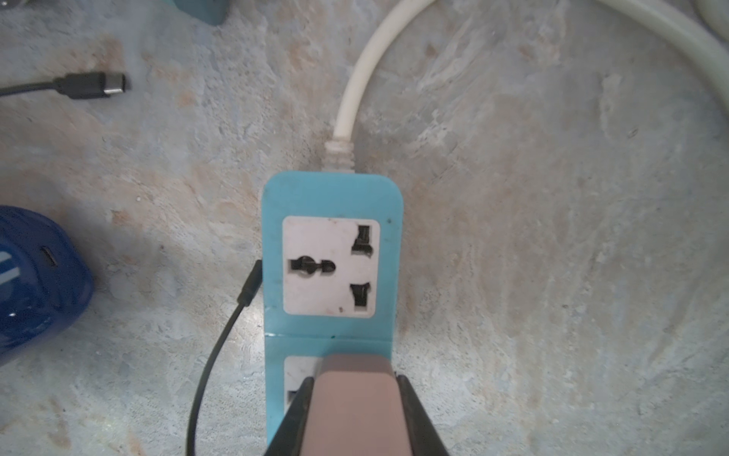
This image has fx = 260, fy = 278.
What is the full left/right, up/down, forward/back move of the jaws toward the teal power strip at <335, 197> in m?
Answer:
left by 0.007, up by 0.063, forward by 0.018
